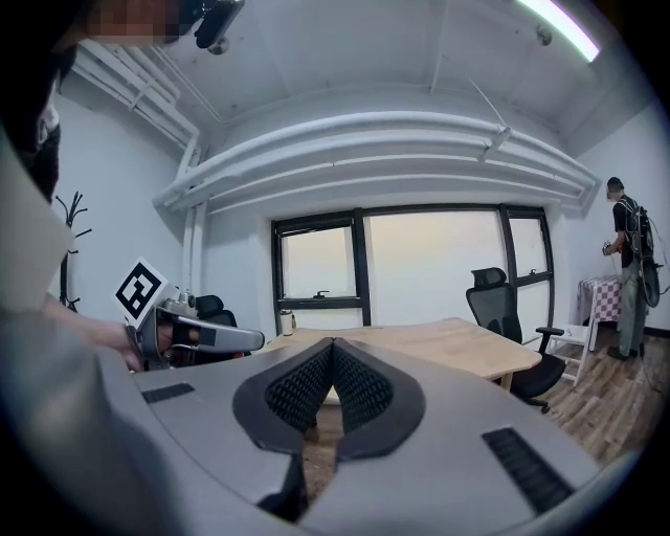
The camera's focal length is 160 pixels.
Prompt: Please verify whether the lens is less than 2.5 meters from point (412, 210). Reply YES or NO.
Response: YES

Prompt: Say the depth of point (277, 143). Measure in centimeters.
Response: 79.0 centimeters

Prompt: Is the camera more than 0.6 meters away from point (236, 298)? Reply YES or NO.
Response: YES

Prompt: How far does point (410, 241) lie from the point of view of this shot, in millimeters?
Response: 1392 millimeters

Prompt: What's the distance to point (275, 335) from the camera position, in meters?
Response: 1.498 meters

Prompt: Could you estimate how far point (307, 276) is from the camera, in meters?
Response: 1.552 meters

